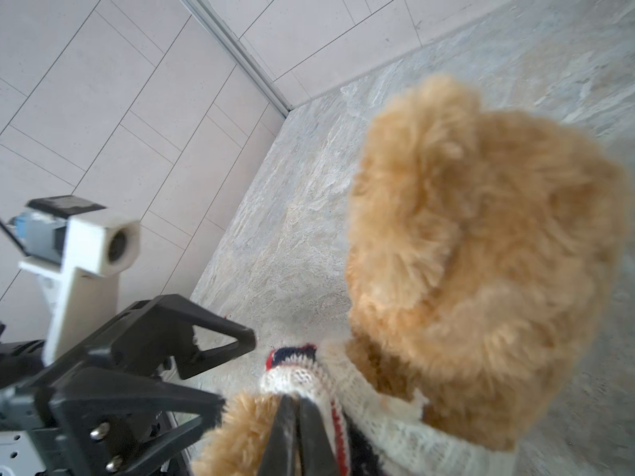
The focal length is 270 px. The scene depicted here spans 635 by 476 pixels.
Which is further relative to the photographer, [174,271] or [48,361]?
[174,271]

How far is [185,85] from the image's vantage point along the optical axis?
0.648 metres

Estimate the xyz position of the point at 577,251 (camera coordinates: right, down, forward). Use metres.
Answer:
(0.062, 0.003, 0.071)

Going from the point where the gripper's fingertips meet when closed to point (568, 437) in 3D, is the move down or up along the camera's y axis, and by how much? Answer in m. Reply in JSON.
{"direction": "down", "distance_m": 0.059}

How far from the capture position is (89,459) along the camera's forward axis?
114 millimetres

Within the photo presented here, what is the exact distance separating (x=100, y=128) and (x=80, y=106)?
46 mm

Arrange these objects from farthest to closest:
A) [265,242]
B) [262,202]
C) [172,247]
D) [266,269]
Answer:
[172,247] > [262,202] > [265,242] > [266,269]

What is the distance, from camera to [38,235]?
0.406 feet

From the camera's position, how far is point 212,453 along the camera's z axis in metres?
0.075

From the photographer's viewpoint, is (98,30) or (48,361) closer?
(48,361)

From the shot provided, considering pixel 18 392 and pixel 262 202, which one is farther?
pixel 262 202

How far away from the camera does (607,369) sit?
180 millimetres

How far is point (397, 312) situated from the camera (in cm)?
8.8

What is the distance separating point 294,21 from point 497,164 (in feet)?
2.197

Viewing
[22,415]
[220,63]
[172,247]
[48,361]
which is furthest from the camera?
[220,63]

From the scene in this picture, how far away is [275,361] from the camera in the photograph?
0.335ft

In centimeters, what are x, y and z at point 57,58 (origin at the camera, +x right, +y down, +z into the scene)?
(-51.0, -33.1, 49.9)

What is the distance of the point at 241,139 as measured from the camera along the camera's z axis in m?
0.748

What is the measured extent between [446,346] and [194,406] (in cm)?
11.9

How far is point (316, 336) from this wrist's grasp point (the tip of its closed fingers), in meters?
0.244

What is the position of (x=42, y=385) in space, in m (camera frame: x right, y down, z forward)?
(-0.134, 0.067, 0.113)

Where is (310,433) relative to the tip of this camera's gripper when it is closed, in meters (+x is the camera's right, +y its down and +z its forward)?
(0.008, -0.008, -0.022)

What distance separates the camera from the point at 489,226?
0.070m

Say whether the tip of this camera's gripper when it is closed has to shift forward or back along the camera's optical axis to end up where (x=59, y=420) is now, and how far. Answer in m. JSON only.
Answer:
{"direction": "forward", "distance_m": 0.018}

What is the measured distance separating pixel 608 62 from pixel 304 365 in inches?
14.89

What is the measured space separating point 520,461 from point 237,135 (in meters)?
0.777

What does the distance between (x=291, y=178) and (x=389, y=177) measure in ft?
1.719
